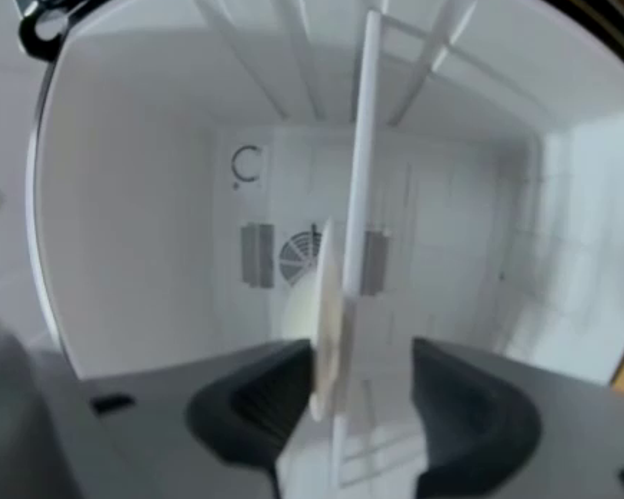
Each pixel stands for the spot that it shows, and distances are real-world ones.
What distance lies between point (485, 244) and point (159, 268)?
0.383 m

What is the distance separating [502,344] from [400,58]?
316mm

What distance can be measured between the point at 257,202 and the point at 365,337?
0.233 metres

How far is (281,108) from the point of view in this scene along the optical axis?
0.647ft

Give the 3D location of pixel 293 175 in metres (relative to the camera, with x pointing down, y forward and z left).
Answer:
(-0.090, 0.259, 0.024)

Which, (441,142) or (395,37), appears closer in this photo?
(395,37)

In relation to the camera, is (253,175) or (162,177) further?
(253,175)

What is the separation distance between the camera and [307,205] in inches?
10.40

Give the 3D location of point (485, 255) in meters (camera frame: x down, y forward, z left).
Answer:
(0.012, 0.235, -0.233)

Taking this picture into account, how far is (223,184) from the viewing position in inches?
10.82

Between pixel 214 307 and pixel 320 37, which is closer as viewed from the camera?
pixel 320 37

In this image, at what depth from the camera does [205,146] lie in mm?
242

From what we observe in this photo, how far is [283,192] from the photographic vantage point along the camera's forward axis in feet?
0.873

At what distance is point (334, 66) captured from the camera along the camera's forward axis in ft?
0.392

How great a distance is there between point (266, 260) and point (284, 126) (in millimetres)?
171

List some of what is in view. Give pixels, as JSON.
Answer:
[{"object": "white shelf", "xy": [366, 135]}]

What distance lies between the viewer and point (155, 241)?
0.629ft

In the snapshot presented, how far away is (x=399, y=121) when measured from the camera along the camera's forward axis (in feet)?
0.635
